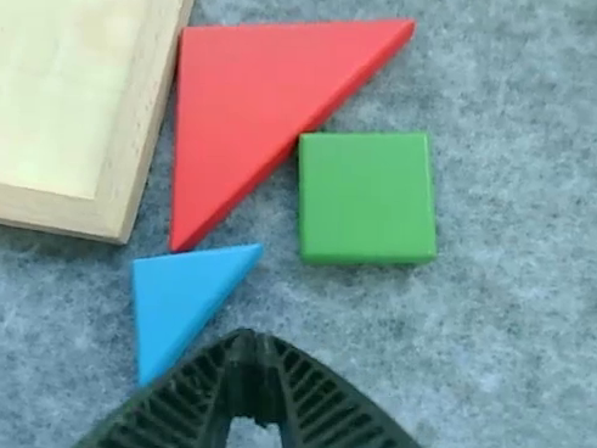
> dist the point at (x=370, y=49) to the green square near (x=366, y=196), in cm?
4.4 centimeters
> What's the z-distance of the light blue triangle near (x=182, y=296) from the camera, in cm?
13.9 centimeters
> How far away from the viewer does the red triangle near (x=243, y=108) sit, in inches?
6.0 inches
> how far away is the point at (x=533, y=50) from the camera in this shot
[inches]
6.5 inches
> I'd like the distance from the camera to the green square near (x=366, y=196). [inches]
5.7 inches
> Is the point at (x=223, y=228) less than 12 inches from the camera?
yes
